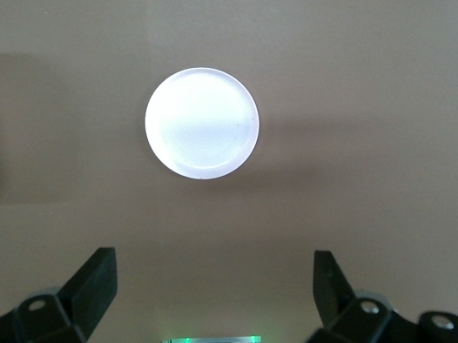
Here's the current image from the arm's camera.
**How far in front of the end effector tip, along its axis, is the white plate near (201, 123)?
1. 40.9 cm 2. 21.3 cm**
1.

**left or right of the jaws: the white plate near (201, 123)
1. left 2. right**
1.

